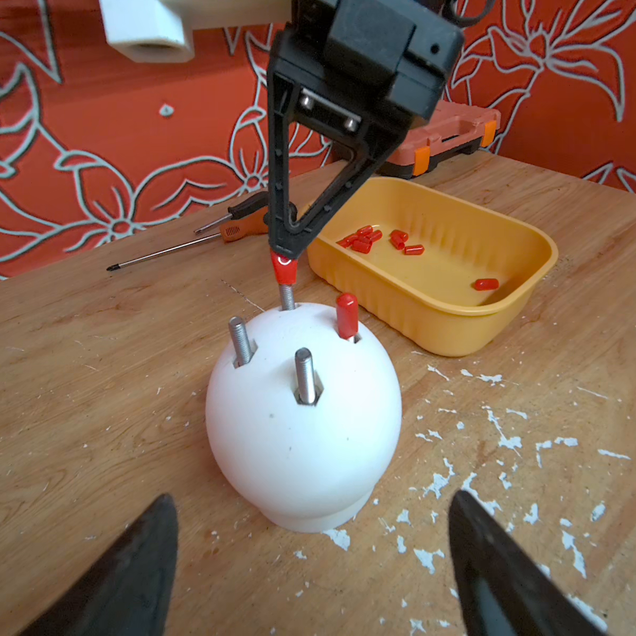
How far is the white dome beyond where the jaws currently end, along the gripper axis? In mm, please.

70

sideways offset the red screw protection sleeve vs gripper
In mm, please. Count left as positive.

-21

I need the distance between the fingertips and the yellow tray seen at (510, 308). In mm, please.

267

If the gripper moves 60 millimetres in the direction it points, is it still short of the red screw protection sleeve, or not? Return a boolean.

True

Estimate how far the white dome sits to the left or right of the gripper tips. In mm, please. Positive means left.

+3

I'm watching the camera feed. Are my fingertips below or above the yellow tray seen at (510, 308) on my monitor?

Below

